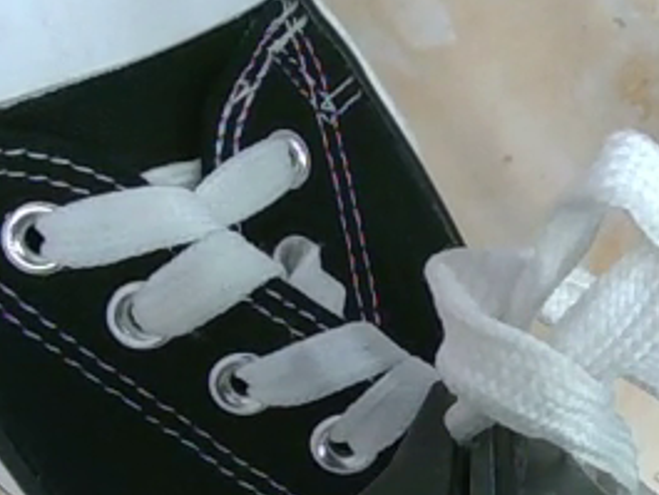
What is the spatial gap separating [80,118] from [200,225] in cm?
2.3

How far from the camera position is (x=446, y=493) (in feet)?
0.33

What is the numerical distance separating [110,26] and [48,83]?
0.01 m

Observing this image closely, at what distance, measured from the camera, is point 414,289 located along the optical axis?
0.604 ft

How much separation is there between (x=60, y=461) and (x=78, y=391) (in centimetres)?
1.0

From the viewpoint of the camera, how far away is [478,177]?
0.22m

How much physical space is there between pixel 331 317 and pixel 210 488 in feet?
0.10

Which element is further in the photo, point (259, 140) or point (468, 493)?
point (259, 140)

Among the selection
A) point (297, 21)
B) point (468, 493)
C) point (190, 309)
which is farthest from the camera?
point (297, 21)

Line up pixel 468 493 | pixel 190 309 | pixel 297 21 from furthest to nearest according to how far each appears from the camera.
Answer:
pixel 297 21
pixel 190 309
pixel 468 493

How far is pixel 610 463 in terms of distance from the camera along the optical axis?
113mm

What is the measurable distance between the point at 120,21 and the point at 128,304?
0.139 feet

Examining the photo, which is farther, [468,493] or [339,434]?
[339,434]

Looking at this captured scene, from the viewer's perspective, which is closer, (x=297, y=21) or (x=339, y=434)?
(x=339, y=434)

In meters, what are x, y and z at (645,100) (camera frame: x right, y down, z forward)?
(0.074, -0.034, 0.244)

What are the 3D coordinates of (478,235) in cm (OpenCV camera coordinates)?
(3.1, -0.3, 22.1)

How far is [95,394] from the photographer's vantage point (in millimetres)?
155

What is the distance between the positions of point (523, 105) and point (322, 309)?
96mm

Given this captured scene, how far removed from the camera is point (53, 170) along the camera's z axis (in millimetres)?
152

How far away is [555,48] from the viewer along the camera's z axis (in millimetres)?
237

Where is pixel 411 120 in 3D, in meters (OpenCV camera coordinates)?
(0.017, -0.026, 0.221)

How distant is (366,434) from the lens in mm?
154

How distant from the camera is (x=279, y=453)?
0.511 ft
